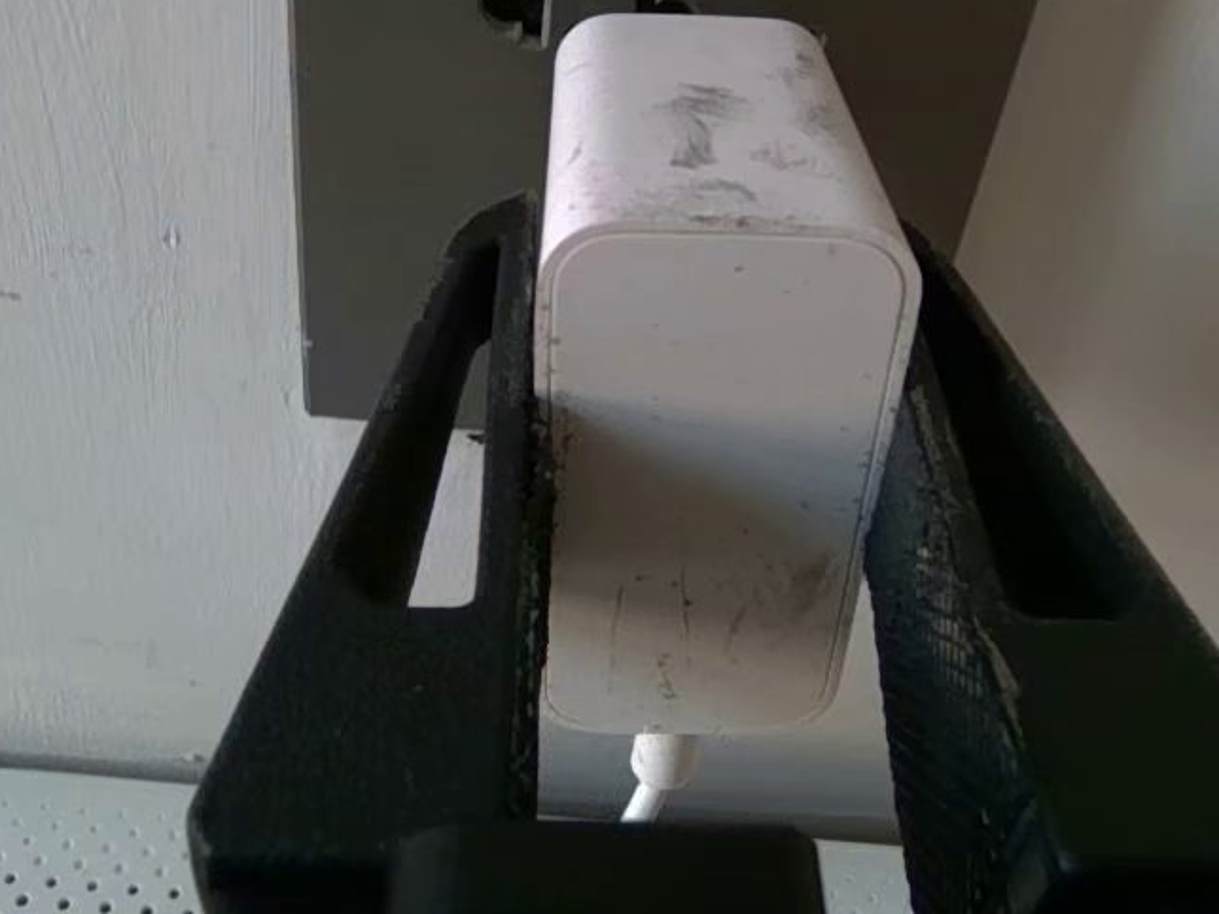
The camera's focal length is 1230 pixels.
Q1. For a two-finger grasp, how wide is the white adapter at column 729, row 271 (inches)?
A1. Just about 1.1 inches.

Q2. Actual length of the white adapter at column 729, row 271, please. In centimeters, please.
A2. Maybe 6.9 centimeters.

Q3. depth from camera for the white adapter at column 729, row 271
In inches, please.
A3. The camera is 3.5 inches from the white adapter at column 729, row 271.

